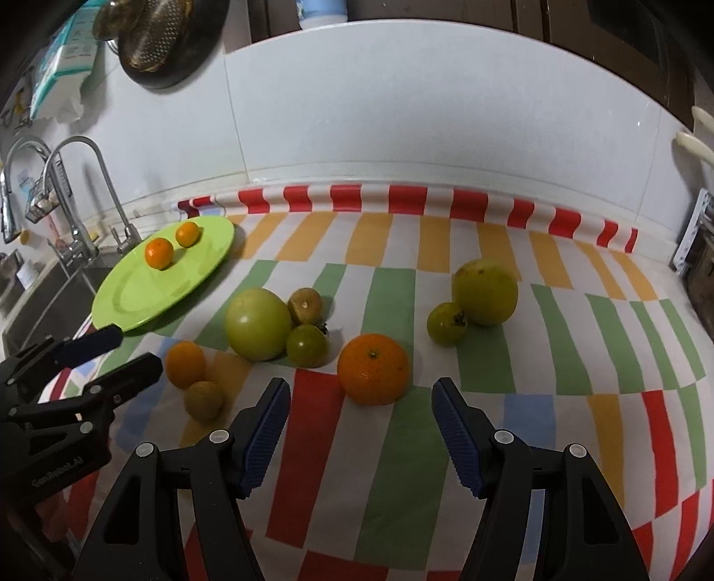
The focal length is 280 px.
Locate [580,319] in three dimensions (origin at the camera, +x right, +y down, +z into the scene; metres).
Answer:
(0.196, 0.010, 0.189)

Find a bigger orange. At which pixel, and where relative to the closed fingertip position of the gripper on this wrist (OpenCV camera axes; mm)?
[373, 369], offset (5, -4, 12)

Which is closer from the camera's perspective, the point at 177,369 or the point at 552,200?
the point at 177,369

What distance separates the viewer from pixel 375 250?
27.1 centimetres

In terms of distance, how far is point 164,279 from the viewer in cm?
26.5

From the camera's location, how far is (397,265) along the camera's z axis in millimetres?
251

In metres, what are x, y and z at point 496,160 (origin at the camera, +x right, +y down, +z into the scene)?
(0.162, -0.175, 0.265)

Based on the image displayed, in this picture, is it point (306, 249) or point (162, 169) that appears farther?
point (162, 169)

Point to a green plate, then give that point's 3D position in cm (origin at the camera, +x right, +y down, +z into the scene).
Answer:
(134, 300), at (-26.7, -0.9, 24.3)

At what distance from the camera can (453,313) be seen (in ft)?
0.57

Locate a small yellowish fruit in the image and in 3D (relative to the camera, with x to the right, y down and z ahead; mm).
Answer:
[204, 399], at (-97, 57, 144)

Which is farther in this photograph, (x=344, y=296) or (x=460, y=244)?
(x=460, y=244)

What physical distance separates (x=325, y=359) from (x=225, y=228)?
0.751ft

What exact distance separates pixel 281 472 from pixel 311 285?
15.6 centimetres

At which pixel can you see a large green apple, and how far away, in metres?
(258, 324), 0.164 metres

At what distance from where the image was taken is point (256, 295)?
0.560 ft

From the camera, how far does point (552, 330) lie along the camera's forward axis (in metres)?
0.18

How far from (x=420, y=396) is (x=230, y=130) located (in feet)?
1.29

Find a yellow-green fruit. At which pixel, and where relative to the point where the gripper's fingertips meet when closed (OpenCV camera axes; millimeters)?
[484, 292], offset (79, -47, 37)

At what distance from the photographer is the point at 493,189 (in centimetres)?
28.2

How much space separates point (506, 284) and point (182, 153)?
1.554 ft

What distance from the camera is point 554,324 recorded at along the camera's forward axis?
18.8 cm

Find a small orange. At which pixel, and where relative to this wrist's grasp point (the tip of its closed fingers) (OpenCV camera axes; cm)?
(185, 364), offset (-12.0, 0.2, 2.7)
